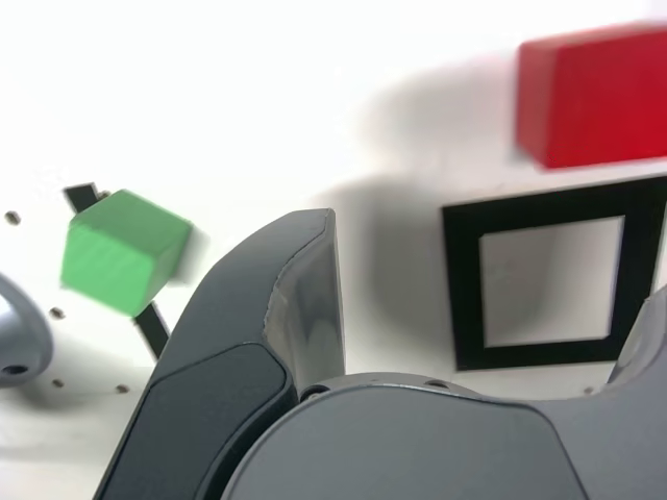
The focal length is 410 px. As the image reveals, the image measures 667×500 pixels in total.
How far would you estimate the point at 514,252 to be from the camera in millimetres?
198

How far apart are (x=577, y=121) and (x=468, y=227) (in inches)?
2.76

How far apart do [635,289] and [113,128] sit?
0.875 feet

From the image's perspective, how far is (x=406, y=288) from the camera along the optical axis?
215 millimetres

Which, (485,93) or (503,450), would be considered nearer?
(503,450)

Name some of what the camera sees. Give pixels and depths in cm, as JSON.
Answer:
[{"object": "red cube", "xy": [594, 96], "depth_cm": 13.0}, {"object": "green cube", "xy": [120, 253], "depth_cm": 17.9}]

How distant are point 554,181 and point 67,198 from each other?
0.801ft

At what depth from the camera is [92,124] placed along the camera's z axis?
195 millimetres

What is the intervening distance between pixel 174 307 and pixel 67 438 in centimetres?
18.9

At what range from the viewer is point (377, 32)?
160mm

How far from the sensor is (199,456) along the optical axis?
0.191 feet

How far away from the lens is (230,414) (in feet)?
0.208

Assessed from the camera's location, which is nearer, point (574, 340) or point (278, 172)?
point (278, 172)

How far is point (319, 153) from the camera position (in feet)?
0.613

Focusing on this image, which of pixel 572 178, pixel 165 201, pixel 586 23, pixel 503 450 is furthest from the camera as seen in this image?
pixel 165 201

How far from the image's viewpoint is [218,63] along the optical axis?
0.570ft

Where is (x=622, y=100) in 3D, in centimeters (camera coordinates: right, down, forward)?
(9.4, -4.8, 13.0)

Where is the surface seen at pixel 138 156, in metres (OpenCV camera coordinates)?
(-0.095, -0.046, 0.200)
